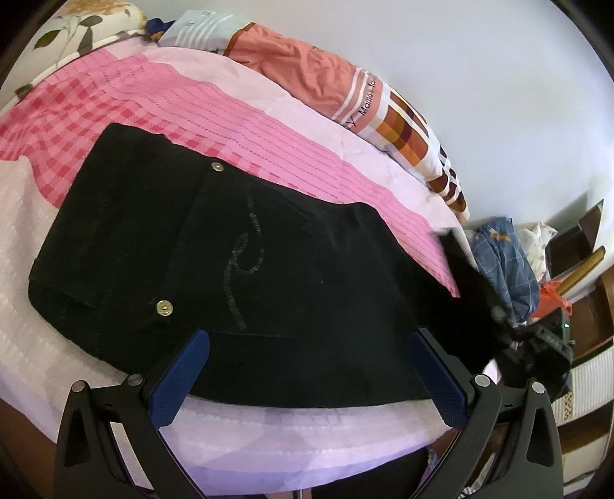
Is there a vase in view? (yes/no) no
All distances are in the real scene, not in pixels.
Distance from the spot at pixel [210, 417] to the spot at pixel [146, 296]? Tell me briefly. 81 mm
Find the pink checked bedsheet. Give the pixel, then the depth in mm. [161, 96], 207 mm
Work out how far the spot at pixel [121, 222] is from the spot at pixel [295, 95]. Tell me briefly. Estimated: 428 mm.
